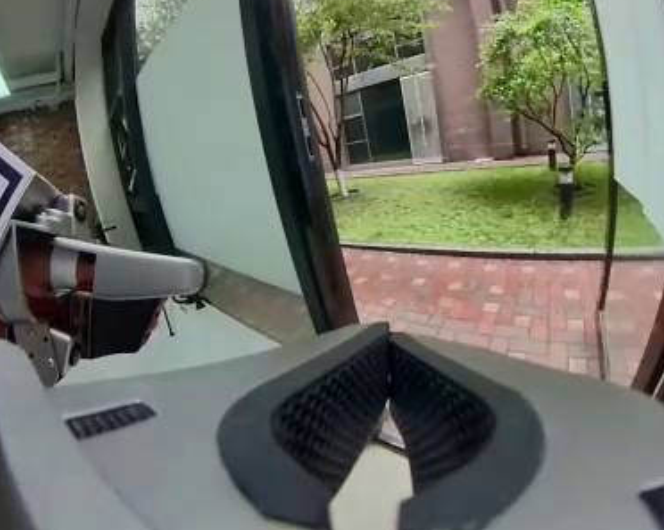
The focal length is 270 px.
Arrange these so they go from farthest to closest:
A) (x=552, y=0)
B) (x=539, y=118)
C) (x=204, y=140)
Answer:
(x=539, y=118) → (x=552, y=0) → (x=204, y=140)

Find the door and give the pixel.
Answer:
(622, 11)

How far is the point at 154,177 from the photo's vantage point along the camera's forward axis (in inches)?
64.19

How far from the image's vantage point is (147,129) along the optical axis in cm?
141.6

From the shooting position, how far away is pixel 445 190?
381.6cm

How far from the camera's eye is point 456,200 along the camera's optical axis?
3.224m

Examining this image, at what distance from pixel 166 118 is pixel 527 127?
646.9 cm

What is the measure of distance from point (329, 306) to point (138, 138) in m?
1.772

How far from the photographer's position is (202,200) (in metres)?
1.135

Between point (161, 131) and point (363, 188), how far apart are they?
14.308 ft

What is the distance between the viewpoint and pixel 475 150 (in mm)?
5497

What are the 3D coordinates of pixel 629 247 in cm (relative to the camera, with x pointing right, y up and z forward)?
(210.1, -2.1, 123.3)

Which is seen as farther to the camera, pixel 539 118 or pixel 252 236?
pixel 539 118

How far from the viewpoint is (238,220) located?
95.9 cm

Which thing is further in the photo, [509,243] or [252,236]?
[509,243]

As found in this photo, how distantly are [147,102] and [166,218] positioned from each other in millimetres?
757

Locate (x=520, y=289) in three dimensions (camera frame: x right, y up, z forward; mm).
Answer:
(1170, -215, 1466)

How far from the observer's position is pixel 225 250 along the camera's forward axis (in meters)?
1.166
